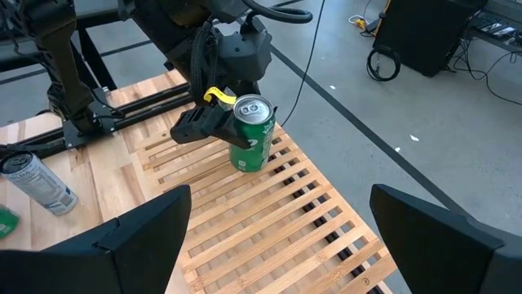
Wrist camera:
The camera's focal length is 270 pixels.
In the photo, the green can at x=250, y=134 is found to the left of the gripper.
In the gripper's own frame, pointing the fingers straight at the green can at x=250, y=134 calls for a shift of 2 cm to the left and 5 cm down.
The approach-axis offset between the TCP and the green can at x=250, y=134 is 24 cm.
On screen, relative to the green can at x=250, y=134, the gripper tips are lower.
